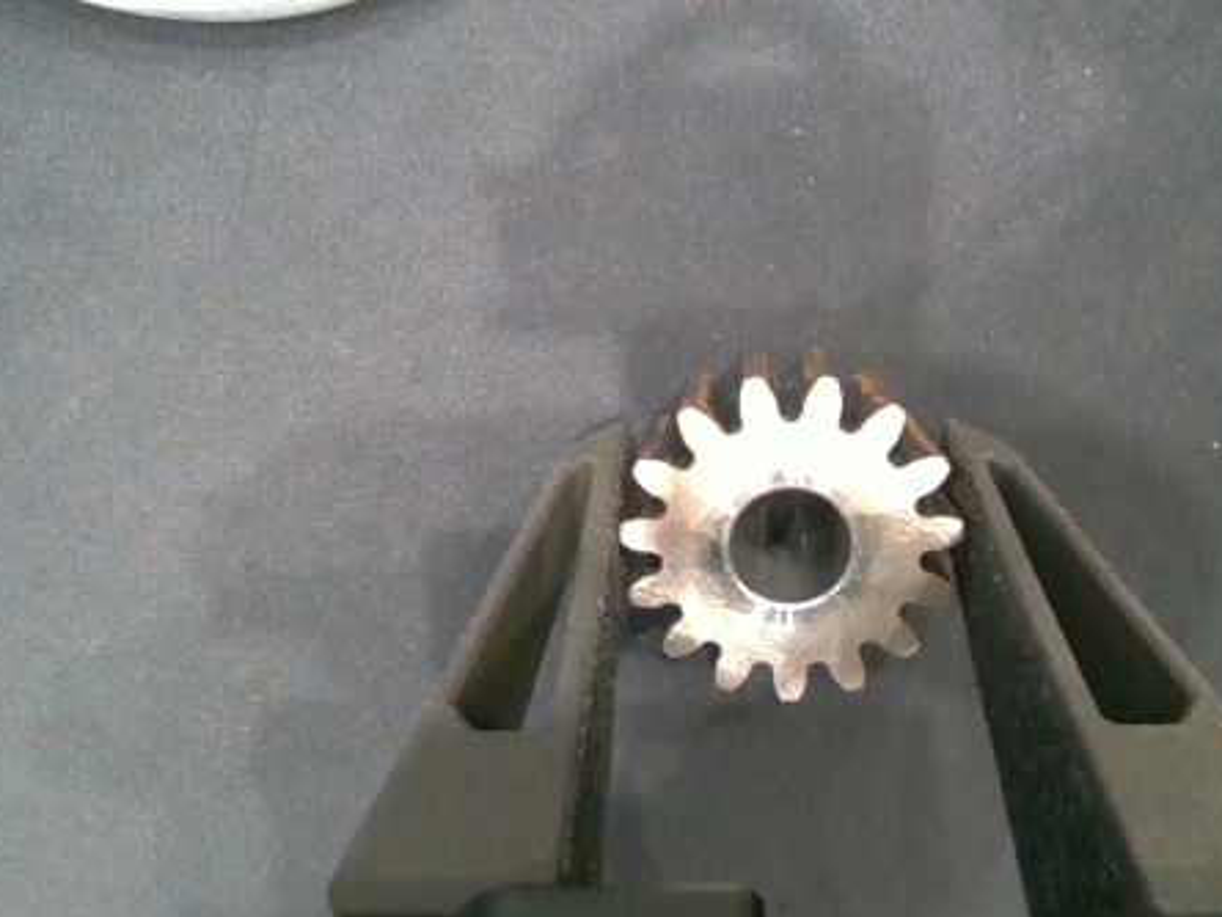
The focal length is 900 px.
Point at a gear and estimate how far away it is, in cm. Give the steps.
Location: (785, 601)
Edge pixels: (792, 422), (792, 700)
Apparent size = 700 - 422 = 278 px
True size ≈ 3.6 cm
Distance from the camera = focal length × true size / apparent size = 900 × 3.6 / 278 = 11.7 cm
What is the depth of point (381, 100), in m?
0.119
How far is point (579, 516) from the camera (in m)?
0.105
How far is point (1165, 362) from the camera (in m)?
0.121
